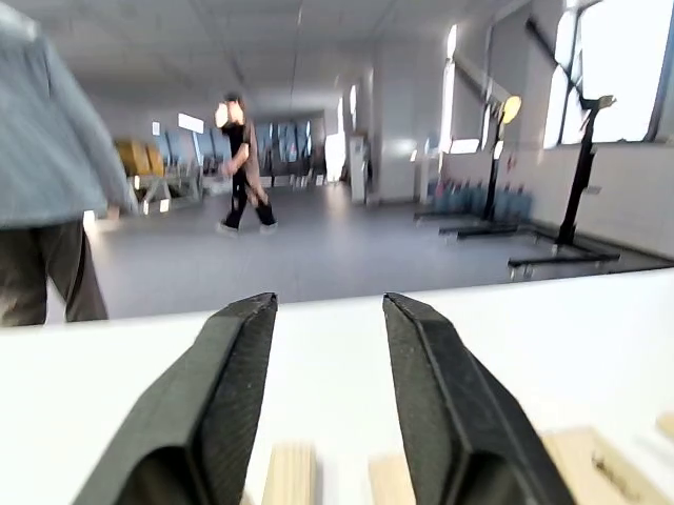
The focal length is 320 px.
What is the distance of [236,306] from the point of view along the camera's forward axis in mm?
82

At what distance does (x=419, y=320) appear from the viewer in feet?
0.245

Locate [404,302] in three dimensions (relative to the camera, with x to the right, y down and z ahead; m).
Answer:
(0.019, 0.007, 0.088)

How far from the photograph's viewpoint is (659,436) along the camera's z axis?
29.3cm

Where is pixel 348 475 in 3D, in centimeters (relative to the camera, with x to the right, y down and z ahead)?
(1.0, 17.2, 27.6)

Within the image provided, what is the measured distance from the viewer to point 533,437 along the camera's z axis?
5.3 centimetres

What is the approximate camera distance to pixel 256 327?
79 mm

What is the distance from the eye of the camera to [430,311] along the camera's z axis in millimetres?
80

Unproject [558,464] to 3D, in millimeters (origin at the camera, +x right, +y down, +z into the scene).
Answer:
(169, 144, 243)

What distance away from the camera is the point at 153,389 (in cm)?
5.9

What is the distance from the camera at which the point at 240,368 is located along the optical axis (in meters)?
0.069

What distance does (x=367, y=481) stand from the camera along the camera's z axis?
271mm
